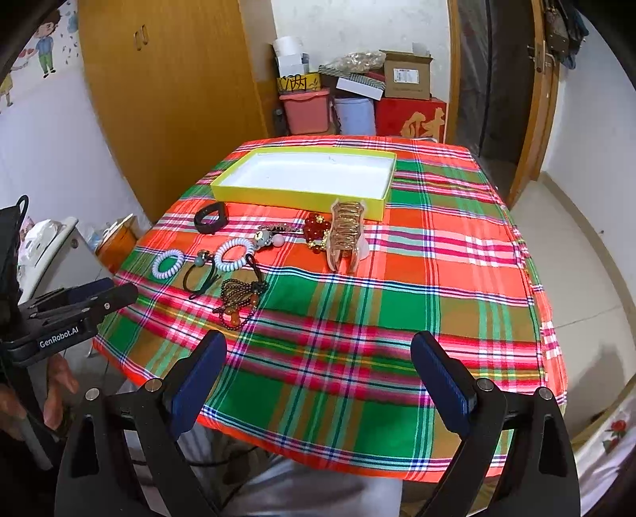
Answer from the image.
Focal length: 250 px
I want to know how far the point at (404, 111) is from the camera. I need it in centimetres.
Roughly 99.9 cm from the viewpoint.
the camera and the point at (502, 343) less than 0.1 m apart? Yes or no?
no
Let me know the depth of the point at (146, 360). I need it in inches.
Approximately 7.8 in.
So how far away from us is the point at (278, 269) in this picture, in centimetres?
Its depth is about 26.6 cm.
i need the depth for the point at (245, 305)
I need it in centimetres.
Close to 23.9 cm.
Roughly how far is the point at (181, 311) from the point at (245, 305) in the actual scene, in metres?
Approximately 0.079 m.
